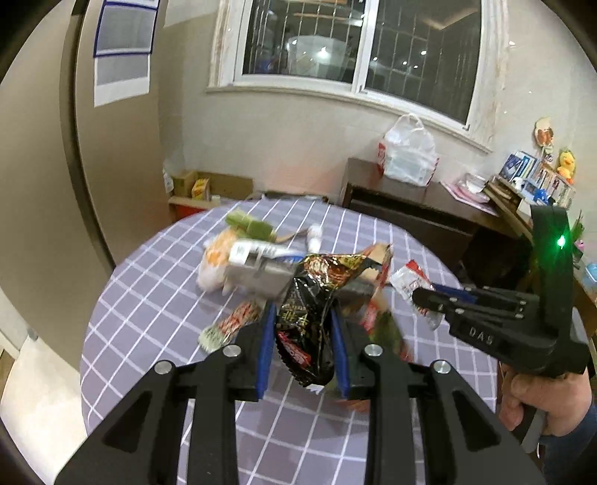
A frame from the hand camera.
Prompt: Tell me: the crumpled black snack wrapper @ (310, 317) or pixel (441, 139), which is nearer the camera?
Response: The crumpled black snack wrapper @ (310, 317).

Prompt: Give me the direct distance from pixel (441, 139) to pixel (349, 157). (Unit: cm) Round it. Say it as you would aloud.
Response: Fifty-three centimetres.

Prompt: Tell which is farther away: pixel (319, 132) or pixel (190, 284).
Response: Pixel (319, 132).

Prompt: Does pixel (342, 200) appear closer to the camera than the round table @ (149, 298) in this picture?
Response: No.

